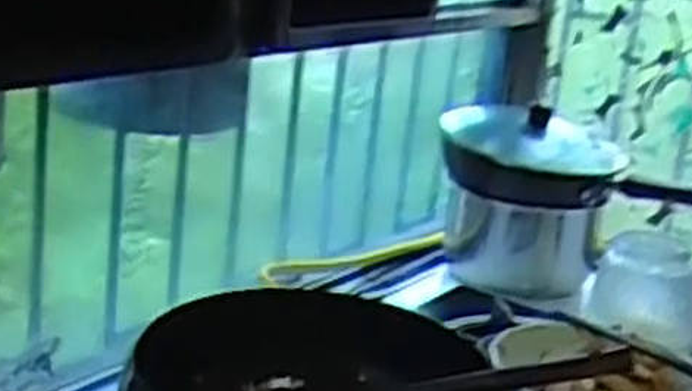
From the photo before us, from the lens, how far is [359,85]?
4.560ft

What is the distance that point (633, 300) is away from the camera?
4.150 feet

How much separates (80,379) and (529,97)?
923 millimetres

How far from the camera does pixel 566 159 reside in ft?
5.15

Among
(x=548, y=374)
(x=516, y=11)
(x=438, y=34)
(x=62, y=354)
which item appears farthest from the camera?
(x=516, y=11)

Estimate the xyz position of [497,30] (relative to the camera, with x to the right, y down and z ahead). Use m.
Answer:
(0.230, -0.252, 1.686)

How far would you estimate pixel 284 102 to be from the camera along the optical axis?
1291 millimetres

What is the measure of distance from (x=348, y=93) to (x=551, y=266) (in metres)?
0.36

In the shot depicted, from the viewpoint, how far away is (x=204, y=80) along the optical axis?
1.11m

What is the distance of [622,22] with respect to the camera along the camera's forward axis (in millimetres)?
1703

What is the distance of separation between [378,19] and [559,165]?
1.345 feet

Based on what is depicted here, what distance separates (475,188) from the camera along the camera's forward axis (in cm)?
140.8

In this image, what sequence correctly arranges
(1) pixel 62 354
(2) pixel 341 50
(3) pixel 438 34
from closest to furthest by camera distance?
(1) pixel 62 354 < (2) pixel 341 50 < (3) pixel 438 34

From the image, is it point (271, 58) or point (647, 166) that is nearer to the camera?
point (271, 58)

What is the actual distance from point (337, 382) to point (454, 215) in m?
0.70

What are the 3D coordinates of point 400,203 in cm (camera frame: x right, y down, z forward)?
(8.7, 1.3, 177.1)

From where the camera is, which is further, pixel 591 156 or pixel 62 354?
pixel 591 156

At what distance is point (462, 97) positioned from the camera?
1676 millimetres

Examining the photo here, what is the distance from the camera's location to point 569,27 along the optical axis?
1733 millimetres

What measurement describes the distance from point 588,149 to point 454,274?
0.28 meters

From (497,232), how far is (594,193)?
0.451 ft

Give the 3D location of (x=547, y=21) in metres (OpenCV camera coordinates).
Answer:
(0.317, -0.274, 1.745)

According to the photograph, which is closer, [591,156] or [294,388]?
[294,388]
